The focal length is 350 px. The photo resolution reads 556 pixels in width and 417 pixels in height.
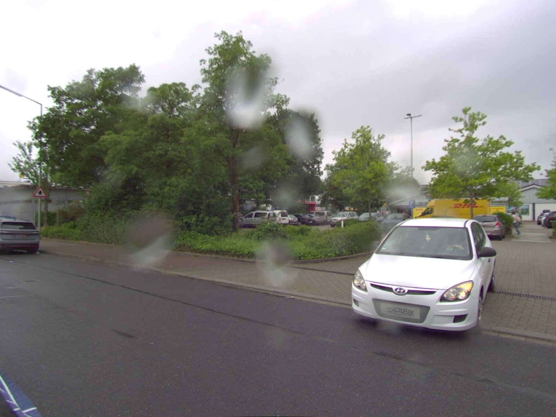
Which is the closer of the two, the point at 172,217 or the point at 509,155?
the point at 172,217

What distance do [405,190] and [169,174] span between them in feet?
61.4

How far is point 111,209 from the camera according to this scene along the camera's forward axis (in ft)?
56.8

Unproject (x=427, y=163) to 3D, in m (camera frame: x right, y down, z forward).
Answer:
(10.83, -3.21, 25.25)

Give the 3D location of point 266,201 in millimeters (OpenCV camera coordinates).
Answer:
(-1399, -887, 42813)

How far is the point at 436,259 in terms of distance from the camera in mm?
5073

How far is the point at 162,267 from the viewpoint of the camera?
10672mm

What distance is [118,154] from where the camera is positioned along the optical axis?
17.5 meters

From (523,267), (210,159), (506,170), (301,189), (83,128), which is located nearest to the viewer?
(523,267)

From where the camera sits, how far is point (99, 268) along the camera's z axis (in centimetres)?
1109

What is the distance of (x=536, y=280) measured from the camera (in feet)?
24.9

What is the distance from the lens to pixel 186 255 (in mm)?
12896

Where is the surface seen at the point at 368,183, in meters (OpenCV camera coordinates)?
(7.23, -1.93, 27.84)

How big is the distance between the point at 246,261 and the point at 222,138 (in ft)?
15.4

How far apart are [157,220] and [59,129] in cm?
917

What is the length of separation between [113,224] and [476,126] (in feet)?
81.8

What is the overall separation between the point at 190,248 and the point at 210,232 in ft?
4.41

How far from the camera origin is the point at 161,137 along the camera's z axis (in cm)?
1841

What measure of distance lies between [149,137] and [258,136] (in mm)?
5482

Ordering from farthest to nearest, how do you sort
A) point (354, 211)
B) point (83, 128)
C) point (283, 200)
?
point (354, 211) > point (283, 200) > point (83, 128)

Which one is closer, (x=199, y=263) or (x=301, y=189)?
(x=199, y=263)

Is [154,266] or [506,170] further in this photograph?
[506,170]

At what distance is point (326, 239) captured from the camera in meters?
11.3
